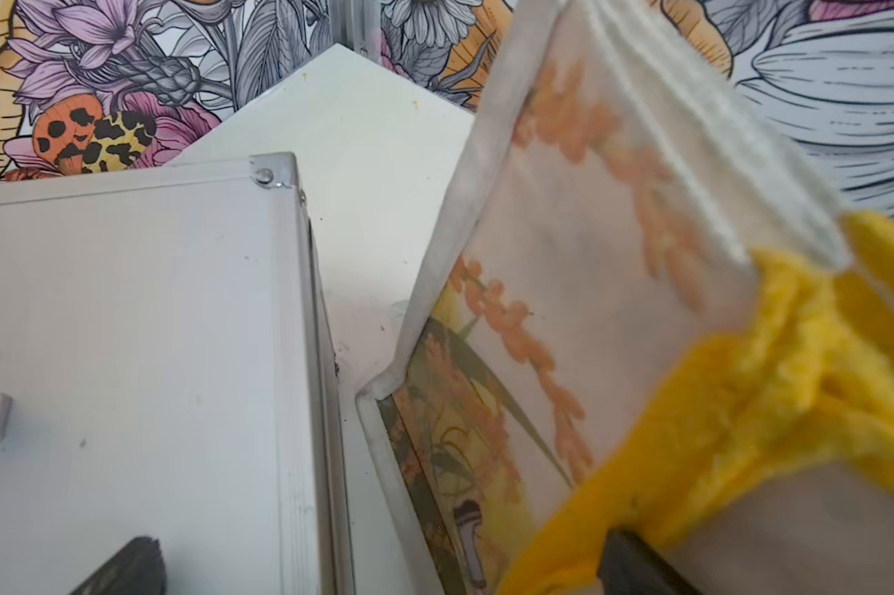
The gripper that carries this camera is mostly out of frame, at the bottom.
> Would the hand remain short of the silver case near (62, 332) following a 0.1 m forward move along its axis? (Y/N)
N.
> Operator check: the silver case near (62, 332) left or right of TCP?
Left.
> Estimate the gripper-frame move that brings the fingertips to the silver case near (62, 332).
Left: 0.093 m / up: 0.021 m / forward: 0.053 m.
